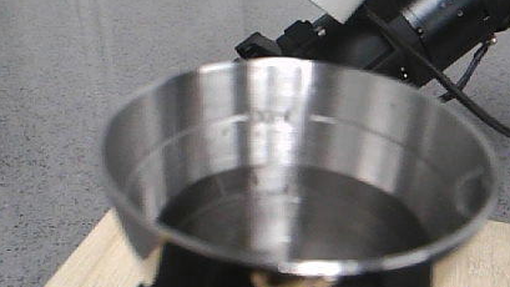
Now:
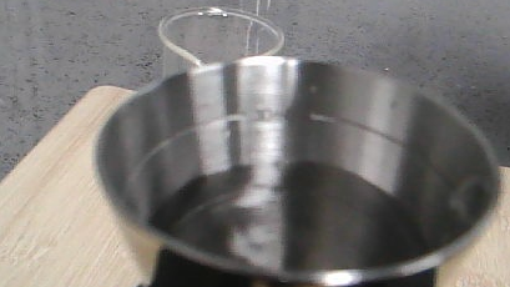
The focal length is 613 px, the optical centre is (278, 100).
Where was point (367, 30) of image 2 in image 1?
hidden
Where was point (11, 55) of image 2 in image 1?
[88, 136]
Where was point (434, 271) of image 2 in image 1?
on the gripper
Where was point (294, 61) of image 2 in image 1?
moved
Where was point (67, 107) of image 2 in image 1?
hidden
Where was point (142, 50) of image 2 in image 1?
hidden
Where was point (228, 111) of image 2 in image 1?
moved
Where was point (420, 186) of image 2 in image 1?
on the gripper
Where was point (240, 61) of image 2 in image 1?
moved
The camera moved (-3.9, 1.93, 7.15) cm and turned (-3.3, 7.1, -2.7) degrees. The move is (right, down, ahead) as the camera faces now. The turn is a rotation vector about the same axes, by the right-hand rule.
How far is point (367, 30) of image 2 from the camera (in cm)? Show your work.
In image 1: hidden, so can't triangulate
Depth ~ 46.5 cm
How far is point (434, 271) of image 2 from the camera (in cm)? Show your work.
In image 1: it moves with the camera, so can't triangulate
Depth ~ 6.7 cm
